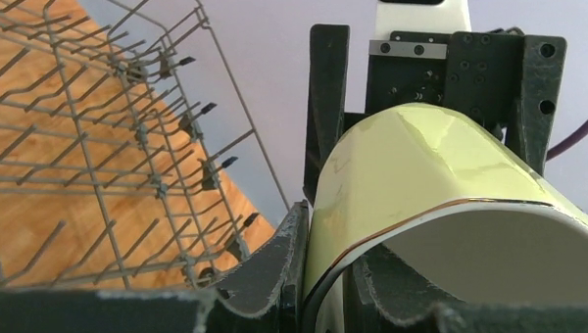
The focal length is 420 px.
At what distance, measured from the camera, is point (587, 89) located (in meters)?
0.67

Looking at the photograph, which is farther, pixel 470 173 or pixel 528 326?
pixel 470 173

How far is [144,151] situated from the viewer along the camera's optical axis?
0.61 meters

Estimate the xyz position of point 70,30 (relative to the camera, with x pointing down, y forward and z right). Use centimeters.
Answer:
(-19.3, 62.5, -31.6)

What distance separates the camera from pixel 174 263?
525 millimetres

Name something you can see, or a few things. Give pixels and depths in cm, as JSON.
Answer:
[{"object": "mug", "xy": [437, 168], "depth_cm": 10.2}]

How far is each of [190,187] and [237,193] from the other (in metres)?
0.14

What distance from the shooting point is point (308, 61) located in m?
0.73

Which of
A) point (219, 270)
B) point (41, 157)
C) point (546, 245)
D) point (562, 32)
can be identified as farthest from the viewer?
point (562, 32)

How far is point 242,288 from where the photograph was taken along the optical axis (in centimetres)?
7.8

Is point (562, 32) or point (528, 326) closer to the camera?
point (528, 326)

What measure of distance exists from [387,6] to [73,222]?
15.27 inches

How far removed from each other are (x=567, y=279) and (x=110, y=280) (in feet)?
1.46

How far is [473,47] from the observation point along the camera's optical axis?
23.3 centimetres

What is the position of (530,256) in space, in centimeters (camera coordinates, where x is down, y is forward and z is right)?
(2.7, 12.3, 7.2)

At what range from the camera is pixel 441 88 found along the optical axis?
0.840 feet

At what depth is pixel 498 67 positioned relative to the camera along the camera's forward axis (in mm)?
232

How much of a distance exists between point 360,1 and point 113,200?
469 millimetres
